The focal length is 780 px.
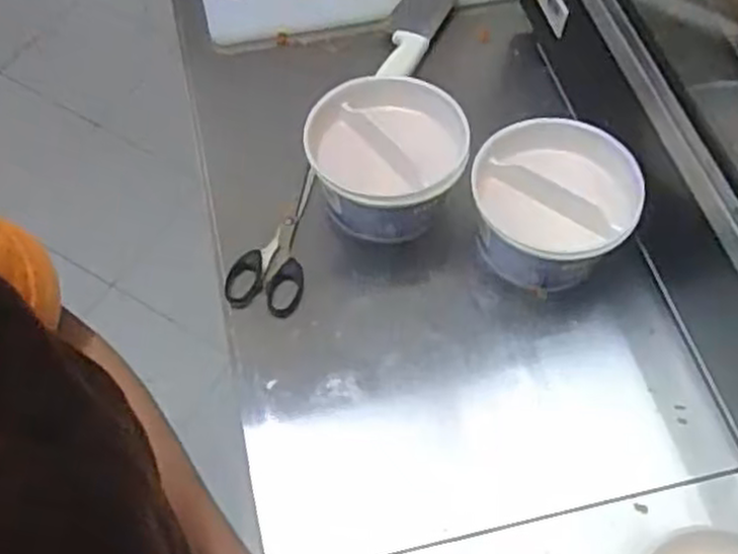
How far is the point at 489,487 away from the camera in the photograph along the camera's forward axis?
1.811 feet

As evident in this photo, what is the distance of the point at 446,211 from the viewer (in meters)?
0.643

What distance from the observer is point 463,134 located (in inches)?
24.21

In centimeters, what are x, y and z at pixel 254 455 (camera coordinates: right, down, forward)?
(-8.3, 13.0, 56.4)

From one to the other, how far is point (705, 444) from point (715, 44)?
33.4 centimetres

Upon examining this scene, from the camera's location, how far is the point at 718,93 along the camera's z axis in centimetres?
66.7

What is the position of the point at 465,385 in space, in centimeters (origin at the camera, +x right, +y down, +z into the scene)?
(7.4, 8.3, 59.6)

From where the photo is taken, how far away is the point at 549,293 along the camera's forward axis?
62.6 cm

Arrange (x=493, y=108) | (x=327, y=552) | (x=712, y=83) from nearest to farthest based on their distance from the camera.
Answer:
(x=327, y=552)
(x=712, y=83)
(x=493, y=108)

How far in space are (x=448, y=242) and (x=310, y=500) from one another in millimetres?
237

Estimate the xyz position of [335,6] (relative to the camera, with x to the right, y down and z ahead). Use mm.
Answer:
(-34, -272, 796)

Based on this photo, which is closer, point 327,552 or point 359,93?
point 327,552

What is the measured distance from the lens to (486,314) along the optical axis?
62.4cm

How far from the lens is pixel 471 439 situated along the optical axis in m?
0.573

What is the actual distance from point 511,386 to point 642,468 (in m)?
0.109

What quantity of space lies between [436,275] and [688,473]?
0.241 metres

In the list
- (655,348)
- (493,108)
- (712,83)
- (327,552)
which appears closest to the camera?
(327,552)

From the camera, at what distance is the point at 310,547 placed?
53.0cm

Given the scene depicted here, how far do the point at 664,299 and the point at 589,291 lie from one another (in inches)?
2.22

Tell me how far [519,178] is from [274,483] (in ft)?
0.981

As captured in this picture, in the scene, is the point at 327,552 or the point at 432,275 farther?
the point at 432,275

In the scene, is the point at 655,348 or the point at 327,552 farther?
the point at 655,348

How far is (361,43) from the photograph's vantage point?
2.548 ft
